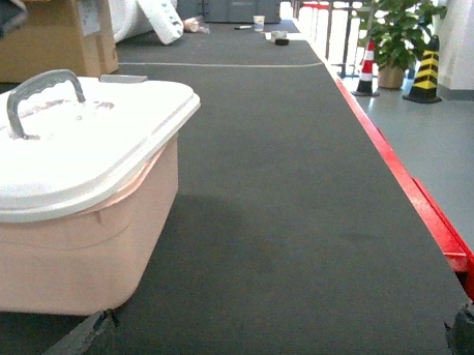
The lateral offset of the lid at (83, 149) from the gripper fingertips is 5.8 inches to the left.
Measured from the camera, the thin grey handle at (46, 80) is 16.2 inches away.
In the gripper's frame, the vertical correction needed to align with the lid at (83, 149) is 1.9 inches down.
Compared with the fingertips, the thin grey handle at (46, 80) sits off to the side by 8.2 inches to the left.
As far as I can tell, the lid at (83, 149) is 13.8 inches from the camera.
